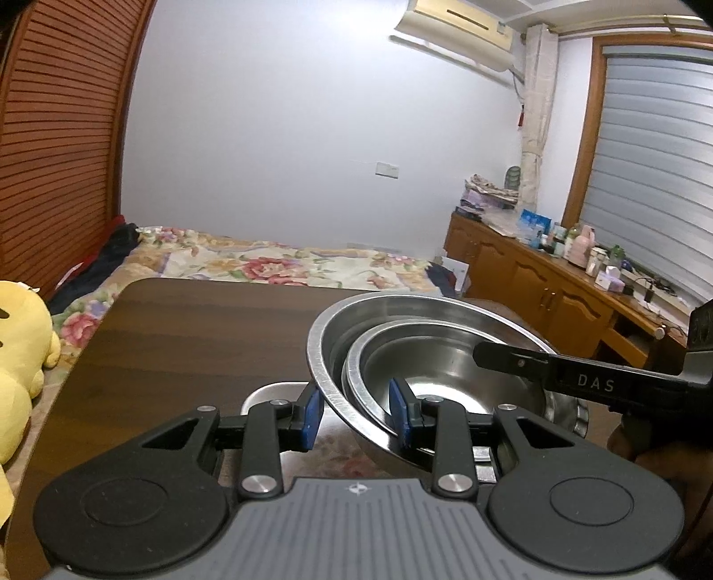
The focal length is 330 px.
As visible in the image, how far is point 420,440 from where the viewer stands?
0.334 feet

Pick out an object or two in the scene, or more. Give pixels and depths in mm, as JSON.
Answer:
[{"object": "bed", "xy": [267, 258], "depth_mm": 1354}]

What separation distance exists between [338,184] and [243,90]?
92.6 cm

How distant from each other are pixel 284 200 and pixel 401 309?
2067mm

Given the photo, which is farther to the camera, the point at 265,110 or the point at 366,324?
the point at 265,110

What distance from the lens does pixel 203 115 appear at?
1675 millimetres

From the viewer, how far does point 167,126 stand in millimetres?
1632

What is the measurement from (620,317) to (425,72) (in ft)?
6.522

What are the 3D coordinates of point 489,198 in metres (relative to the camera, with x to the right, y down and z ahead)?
(0.919, -0.788, 2.145)

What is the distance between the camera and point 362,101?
6.242 ft

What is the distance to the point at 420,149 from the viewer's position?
215.3 centimetres

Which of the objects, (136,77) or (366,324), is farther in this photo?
(136,77)

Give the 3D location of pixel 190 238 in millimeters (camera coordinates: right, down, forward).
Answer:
(-747, -313, 1304)

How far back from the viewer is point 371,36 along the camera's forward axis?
1681 mm

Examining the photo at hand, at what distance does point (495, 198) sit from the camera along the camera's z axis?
84.20 inches

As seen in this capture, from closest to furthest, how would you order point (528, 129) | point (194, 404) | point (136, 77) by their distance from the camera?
1. point (194, 404)
2. point (136, 77)
3. point (528, 129)

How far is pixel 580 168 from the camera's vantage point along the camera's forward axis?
5.410ft

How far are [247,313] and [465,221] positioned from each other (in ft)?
7.019
